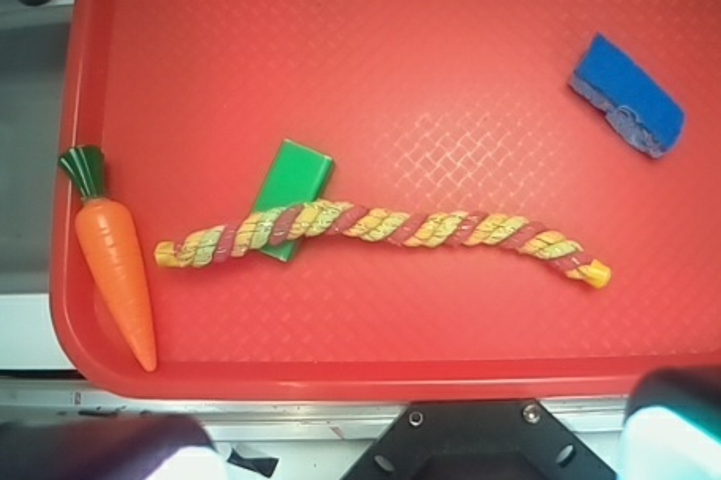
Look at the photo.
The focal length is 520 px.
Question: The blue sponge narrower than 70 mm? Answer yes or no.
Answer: Yes

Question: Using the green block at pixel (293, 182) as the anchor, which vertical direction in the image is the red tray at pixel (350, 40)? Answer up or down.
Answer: Up

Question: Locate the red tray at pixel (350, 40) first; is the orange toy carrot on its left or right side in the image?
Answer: Left

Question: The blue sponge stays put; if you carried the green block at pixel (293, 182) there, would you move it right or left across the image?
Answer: Right

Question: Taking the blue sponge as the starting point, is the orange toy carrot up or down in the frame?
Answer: Down

